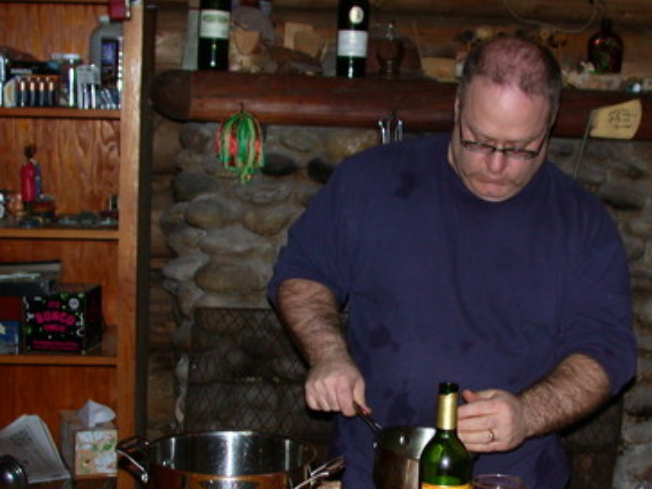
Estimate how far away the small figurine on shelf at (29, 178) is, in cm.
346.1
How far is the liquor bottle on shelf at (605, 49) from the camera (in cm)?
354.9
